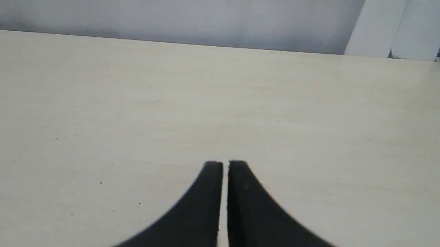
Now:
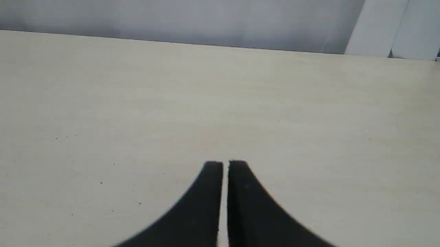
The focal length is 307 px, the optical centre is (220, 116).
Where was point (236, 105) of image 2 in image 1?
[236, 105]
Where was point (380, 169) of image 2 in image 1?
[379, 170]
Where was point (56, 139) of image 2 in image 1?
[55, 139]
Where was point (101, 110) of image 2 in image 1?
[100, 111]
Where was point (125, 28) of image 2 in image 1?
[125, 28]
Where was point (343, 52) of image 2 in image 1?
[342, 52]
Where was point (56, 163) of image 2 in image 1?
[55, 164]
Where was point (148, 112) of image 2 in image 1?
[147, 112]
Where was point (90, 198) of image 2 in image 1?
[89, 199]
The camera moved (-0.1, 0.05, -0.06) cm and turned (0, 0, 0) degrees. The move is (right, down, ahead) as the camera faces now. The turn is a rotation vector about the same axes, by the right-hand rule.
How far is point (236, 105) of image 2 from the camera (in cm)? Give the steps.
In image 1: (236, 105)
Lens distortion: small
Corrected for the turn = (236, 105) rotated by (0, 0, 0) degrees = (236, 105)
Disparity in x = 236 − 236 = 0 px, too small to triangulate
Estimated depth ≈ 49.1 cm
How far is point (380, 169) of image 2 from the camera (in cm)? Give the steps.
In image 1: (379, 170)
Lens distortion: small
Corrected for the turn = (379, 170) rotated by (0, 0, 0) degrees = (379, 170)
Disparity in x = 379 − 380 = -1 px, too small to triangulate
Estimated depth ≈ 39.0 cm
